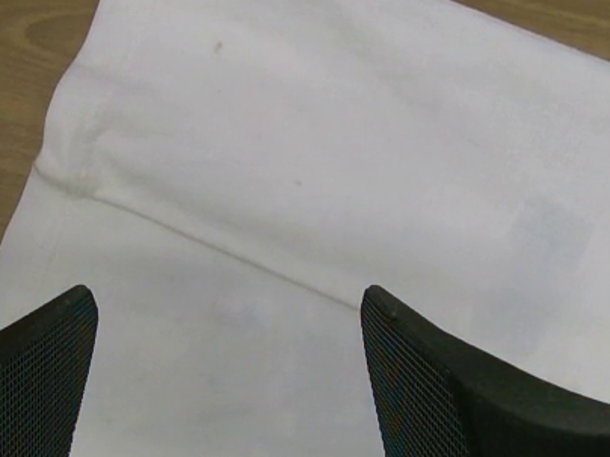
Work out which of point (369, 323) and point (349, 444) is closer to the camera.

Point (369, 323)

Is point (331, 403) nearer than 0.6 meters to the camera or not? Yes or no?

Yes

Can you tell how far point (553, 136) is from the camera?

0.245 meters

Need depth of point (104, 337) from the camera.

0.232 meters

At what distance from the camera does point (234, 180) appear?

0.233 meters

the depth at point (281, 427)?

0.238 meters

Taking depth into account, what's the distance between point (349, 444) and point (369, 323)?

0.113 meters

